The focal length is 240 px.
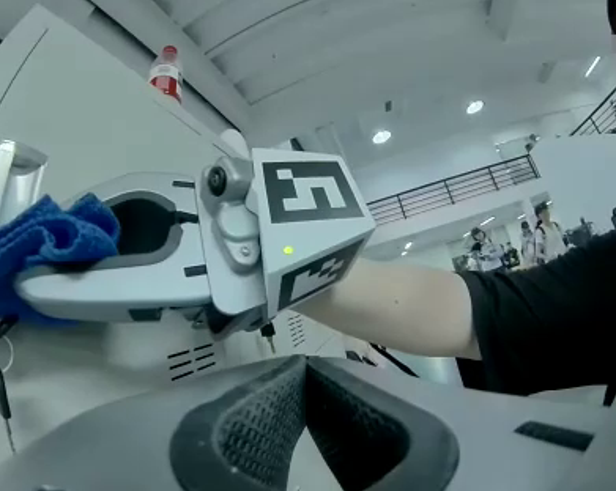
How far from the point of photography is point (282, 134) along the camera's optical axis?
1.527m

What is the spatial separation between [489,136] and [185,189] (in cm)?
752.0

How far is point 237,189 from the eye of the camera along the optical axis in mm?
127

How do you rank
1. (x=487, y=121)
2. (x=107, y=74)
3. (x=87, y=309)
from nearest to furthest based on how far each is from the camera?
(x=87, y=309) < (x=107, y=74) < (x=487, y=121)

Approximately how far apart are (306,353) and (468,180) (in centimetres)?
689.2

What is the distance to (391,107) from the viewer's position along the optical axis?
448.4cm

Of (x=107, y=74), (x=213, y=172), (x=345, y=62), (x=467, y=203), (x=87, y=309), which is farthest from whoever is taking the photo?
(x=467, y=203)

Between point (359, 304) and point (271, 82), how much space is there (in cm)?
166.5

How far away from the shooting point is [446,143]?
18.095 ft

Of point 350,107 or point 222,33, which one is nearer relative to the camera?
point 222,33

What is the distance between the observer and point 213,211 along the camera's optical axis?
0.133 meters

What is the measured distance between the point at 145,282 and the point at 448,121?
21.581 feet

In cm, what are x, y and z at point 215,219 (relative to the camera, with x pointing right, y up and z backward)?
(-5.3, 1.5, -13.1)

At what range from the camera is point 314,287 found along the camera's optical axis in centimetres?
14.5

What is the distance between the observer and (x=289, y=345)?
1.452 feet

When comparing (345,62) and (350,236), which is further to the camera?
(345,62)

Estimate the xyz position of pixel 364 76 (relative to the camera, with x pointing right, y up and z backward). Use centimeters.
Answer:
(36.2, 107.1, -129.4)

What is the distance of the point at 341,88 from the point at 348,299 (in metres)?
1.577

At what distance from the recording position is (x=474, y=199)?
5602 millimetres

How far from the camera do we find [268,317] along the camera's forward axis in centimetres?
14.0

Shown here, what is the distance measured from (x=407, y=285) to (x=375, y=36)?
64.65 inches

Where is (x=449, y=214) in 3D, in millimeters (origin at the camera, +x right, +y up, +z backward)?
(3824, 824, -5855)

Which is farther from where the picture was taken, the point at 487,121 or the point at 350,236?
the point at 487,121
